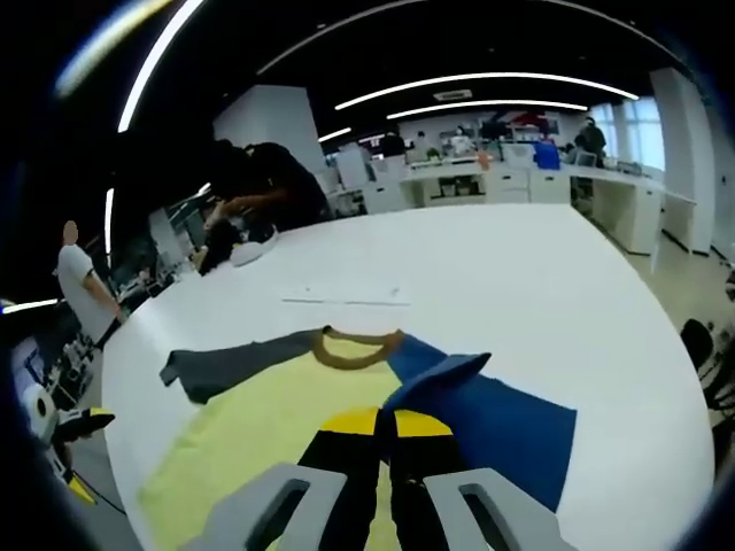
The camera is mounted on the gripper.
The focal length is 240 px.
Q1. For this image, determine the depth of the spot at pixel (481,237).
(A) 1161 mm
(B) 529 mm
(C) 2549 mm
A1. B

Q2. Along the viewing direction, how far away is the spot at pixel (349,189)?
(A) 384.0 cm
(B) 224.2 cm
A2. B

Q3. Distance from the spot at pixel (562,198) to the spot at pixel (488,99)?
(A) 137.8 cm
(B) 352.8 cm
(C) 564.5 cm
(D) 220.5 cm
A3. B

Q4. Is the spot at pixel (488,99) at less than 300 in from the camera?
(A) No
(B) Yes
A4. B

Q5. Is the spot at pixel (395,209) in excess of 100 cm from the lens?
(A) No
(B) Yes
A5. B

